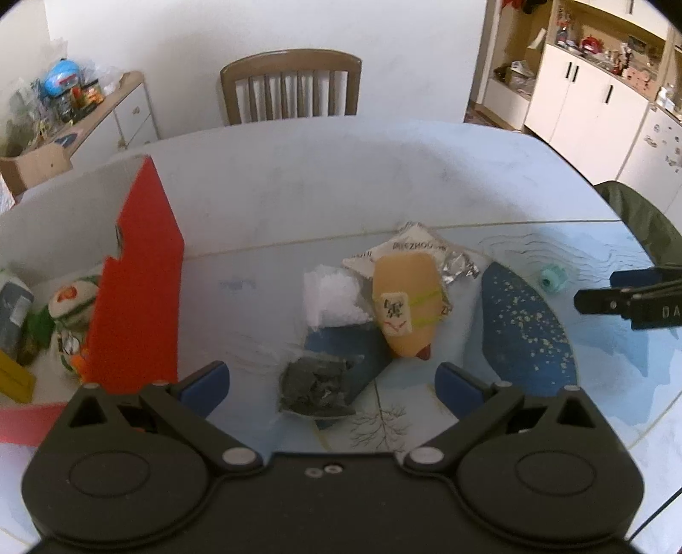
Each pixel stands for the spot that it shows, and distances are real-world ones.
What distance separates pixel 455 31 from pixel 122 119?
1136 millimetres

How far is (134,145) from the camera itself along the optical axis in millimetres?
726

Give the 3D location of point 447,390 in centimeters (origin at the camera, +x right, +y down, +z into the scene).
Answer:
(4.5, 4.0, 11.6)

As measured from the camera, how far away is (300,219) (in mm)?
308

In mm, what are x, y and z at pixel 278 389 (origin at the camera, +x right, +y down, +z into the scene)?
(-37, 66, 205)

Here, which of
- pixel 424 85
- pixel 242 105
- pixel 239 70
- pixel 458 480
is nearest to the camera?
pixel 458 480

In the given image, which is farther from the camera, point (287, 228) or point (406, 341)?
point (287, 228)

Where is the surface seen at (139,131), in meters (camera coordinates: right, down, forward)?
(-0.595, -0.485, 0.746)

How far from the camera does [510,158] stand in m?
0.428

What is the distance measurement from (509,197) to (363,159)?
196 mm

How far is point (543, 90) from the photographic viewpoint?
1.565 meters

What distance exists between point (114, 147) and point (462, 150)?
78.7cm

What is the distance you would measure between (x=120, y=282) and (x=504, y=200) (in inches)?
15.78

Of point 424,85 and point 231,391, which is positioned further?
point 424,85

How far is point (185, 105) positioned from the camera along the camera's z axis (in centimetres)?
86.7

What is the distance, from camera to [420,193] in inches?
13.44

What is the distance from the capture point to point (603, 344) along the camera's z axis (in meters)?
0.225

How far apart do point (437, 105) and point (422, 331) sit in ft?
3.991

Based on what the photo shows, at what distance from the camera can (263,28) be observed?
0.723 metres

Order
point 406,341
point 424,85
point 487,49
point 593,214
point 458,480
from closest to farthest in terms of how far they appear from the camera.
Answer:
point 458,480, point 406,341, point 593,214, point 424,85, point 487,49

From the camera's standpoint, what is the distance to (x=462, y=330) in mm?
236

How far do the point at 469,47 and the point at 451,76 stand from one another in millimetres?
155

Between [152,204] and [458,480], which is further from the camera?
[152,204]
